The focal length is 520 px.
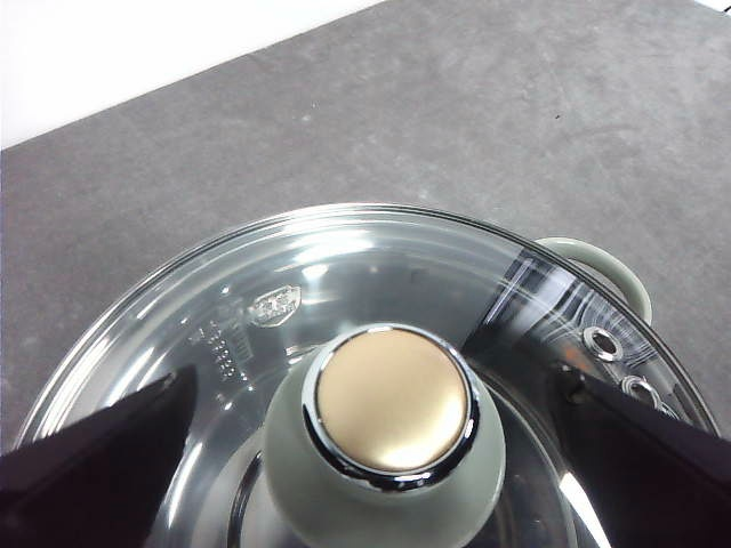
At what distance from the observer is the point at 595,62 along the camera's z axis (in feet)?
1.940

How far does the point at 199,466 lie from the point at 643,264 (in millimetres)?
360

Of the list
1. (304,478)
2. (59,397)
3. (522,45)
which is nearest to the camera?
(304,478)

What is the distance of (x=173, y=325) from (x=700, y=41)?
2.304 ft

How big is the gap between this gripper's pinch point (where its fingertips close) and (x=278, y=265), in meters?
0.114

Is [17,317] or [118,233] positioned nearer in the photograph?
[17,317]

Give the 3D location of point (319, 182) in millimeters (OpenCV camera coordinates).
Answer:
(-48, -81, 451)

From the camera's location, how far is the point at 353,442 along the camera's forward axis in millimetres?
130

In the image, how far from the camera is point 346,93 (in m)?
0.530

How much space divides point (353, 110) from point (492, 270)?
0.329 m

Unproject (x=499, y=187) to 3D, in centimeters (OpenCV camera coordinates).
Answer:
(11.2, -7.7, 46.1)

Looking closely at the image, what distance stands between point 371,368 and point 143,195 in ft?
1.163

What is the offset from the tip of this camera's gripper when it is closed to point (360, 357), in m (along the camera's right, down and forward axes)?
(-0.004, -0.003, 0.013)

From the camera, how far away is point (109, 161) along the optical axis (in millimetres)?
450

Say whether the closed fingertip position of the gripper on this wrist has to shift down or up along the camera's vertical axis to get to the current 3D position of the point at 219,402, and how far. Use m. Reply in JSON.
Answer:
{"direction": "down", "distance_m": 0.030}

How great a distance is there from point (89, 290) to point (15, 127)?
0.203 m

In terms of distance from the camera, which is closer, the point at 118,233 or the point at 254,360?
the point at 254,360

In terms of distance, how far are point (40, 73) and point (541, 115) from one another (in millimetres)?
466

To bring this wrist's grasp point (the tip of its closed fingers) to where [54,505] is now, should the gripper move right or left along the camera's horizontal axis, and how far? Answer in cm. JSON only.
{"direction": "left", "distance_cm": 4.9}

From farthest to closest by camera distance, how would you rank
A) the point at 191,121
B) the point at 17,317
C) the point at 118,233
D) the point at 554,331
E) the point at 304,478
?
the point at 191,121
the point at 118,233
the point at 17,317
the point at 554,331
the point at 304,478

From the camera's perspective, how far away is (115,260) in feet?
1.281

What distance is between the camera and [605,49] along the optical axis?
608 mm

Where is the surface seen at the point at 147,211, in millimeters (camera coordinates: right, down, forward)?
(-182, -51, 419)

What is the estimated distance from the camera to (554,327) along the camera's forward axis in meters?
0.228

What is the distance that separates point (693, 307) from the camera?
1.295 feet

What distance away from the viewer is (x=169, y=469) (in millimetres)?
116

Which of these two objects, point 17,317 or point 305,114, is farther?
point 305,114
